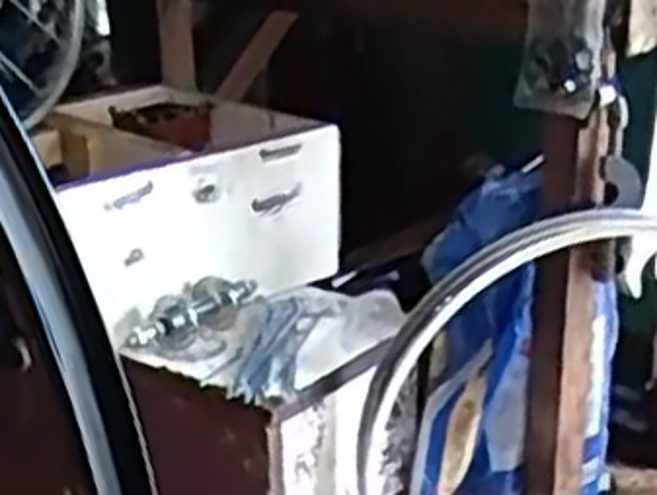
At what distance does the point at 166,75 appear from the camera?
1408 mm

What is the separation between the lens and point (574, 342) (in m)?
1.131

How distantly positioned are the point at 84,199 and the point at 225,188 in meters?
0.149

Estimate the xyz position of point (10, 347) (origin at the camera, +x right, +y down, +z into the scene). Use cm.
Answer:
(-19.2, 6.1, 74.3)

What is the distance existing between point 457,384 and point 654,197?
9.33 inches

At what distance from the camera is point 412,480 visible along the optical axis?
3.841 ft

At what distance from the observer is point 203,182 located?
111.7cm

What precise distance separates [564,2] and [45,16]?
1.796ft

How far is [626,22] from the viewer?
3.324 feet

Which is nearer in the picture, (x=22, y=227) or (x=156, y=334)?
(x=22, y=227)

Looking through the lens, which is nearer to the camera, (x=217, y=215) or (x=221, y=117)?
(x=217, y=215)

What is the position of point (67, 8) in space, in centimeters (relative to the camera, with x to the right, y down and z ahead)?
(-25.8, -23.5, 123.2)

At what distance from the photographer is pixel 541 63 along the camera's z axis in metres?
1.026

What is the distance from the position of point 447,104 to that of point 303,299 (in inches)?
18.11

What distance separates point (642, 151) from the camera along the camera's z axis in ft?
3.479

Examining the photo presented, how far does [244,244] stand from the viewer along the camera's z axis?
3.835ft

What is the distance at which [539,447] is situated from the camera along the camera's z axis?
115.7 cm

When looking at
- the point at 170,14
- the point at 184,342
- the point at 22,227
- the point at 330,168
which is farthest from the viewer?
the point at 170,14

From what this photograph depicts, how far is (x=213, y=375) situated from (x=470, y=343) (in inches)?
9.38

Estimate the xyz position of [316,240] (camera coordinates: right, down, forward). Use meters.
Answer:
(-0.012, -0.006, 1.232)

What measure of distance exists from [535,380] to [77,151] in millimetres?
483

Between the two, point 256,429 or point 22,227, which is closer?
point 22,227

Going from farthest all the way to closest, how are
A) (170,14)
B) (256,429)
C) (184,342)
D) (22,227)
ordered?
(170,14)
(184,342)
(256,429)
(22,227)
